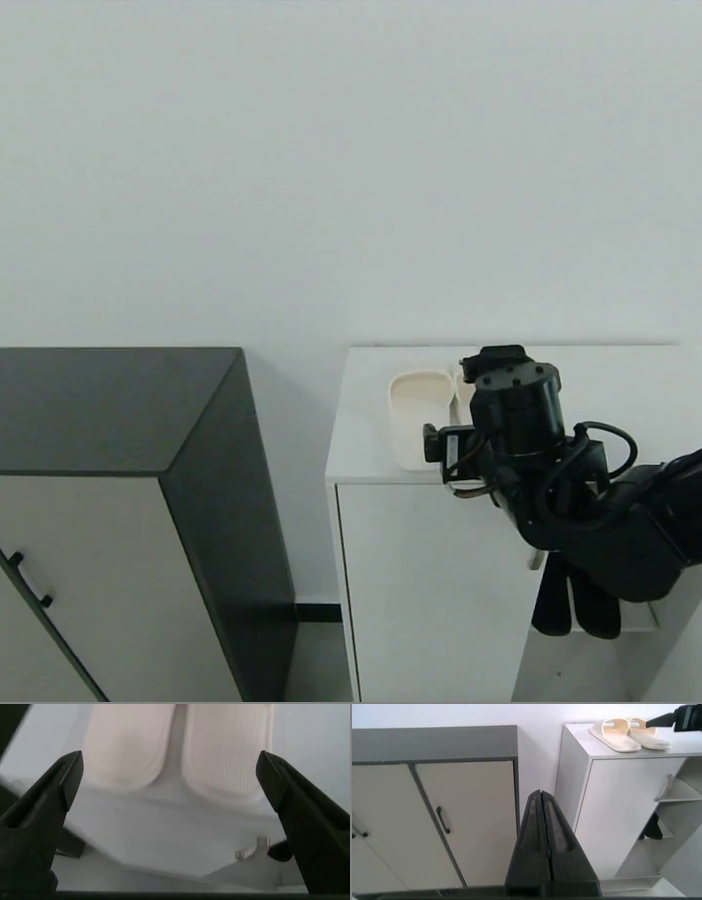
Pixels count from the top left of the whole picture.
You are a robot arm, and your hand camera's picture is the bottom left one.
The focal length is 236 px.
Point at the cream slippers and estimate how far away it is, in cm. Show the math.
Position in the image: (135, 720)
Opposite edges: (93, 708), (171, 719)
Apparent span = √((171 - 93)² + (719 - 708)²) = 79 px
Physical span ≈ 7.9 cm
Depth = focal length · physical span / apparent span = 236 · 7.9 / 79 = 23.6 cm
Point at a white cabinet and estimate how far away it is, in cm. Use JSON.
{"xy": [329, 727], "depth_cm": 23.6}
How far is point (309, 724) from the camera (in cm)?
23.9
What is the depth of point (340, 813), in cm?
8.1
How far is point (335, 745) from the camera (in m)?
0.227
